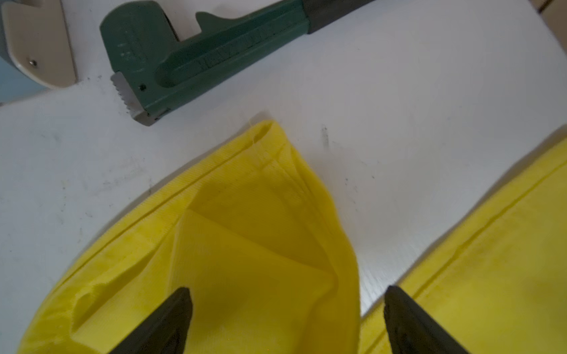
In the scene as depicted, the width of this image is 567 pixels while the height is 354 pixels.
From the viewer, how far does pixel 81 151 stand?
0.14 m

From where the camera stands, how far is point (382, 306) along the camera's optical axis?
134 mm

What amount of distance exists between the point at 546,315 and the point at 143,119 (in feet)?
0.86

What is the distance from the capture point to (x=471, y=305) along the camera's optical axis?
0.432ft

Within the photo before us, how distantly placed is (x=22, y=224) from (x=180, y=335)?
13.6 cm

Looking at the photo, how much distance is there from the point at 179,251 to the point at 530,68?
241mm

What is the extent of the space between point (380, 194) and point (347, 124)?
0.153 ft

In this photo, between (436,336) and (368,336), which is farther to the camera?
(368,336)

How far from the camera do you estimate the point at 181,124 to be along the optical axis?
0.15 meters

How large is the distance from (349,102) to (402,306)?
0.11 m

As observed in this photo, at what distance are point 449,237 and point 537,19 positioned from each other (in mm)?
155

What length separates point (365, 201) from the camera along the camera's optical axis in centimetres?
14.0

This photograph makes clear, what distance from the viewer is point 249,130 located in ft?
0.47

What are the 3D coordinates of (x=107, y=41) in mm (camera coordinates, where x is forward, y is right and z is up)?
(127, -99, 71)

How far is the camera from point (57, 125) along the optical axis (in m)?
0.15

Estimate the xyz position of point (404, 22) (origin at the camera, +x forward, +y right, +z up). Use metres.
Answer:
(0.149, 0.082, 0.099)

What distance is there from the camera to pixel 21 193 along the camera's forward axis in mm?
144

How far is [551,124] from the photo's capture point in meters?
0.14

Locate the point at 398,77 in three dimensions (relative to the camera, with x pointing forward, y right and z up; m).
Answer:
(0.146, 0.076, 0.062)

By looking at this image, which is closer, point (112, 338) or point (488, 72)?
point (112, 338)

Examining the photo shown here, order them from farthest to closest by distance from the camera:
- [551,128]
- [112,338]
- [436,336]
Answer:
1. [551,128]
2. [112,338]
3. [436,336]

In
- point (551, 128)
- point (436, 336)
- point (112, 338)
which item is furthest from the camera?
point (551, 128)
